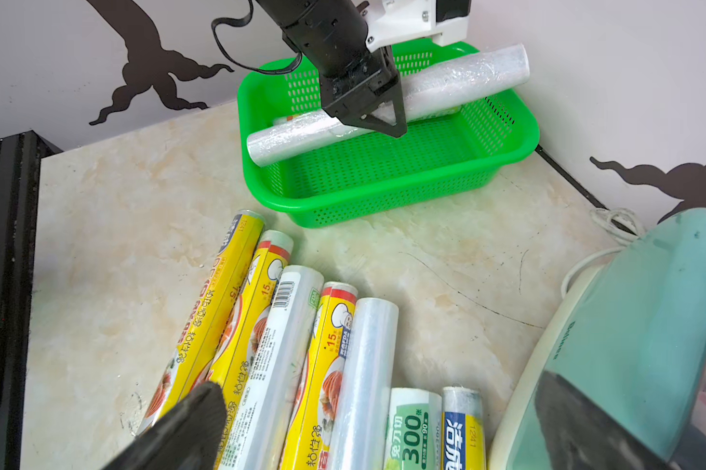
For the fingertips, which is closer: the green basket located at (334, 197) or the white roll located at (356, 452)?
=> white roll
lateral delta fingertips to the barcode
I need it in cm. Just the number. Count right as positive.
=> -10.1
What's the along-axis gap between the gripper tips and the barcode (cm)? Just the number.
=> 21.2
